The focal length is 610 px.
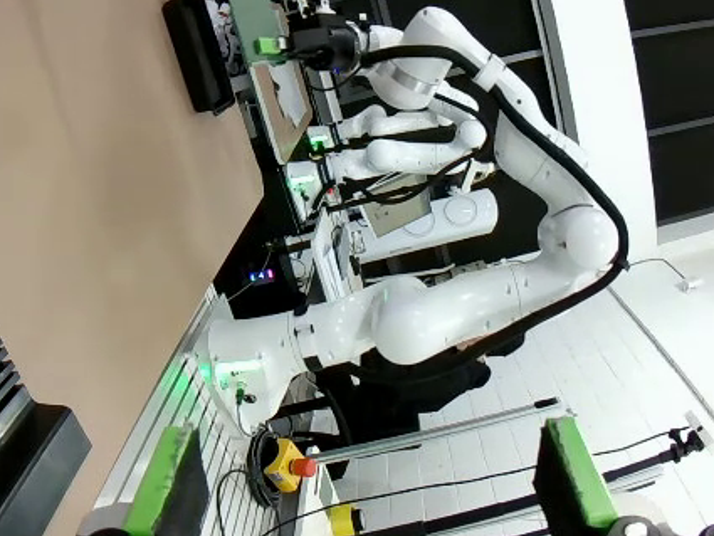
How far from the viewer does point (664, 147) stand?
4.875 meters

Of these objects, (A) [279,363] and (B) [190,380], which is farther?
(A) [279,363]

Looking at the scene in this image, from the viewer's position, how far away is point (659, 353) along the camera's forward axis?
3788mm

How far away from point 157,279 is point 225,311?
522 millimetres

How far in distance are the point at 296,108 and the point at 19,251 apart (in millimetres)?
2235

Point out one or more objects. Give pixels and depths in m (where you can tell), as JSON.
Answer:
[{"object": "PCB", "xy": [254, 26]}, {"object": "tray", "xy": [195, 52], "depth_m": 0.785}]

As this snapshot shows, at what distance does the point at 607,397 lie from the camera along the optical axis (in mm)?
3610

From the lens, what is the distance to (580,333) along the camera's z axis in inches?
171.96

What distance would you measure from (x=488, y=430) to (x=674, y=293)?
6.400ft

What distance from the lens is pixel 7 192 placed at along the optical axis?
1.194 feet

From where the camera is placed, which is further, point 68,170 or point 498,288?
point 498,288

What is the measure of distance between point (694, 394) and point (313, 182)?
107.21 inches

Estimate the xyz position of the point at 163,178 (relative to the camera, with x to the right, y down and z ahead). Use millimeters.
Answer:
(-217, -99, 656)

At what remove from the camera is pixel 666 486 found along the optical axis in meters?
2.744

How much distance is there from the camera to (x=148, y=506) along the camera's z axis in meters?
0.110

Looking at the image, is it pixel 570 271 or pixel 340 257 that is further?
pixel 340 257

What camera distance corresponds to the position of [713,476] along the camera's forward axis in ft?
8.754

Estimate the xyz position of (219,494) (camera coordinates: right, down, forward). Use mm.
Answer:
(-224, 366, 922)
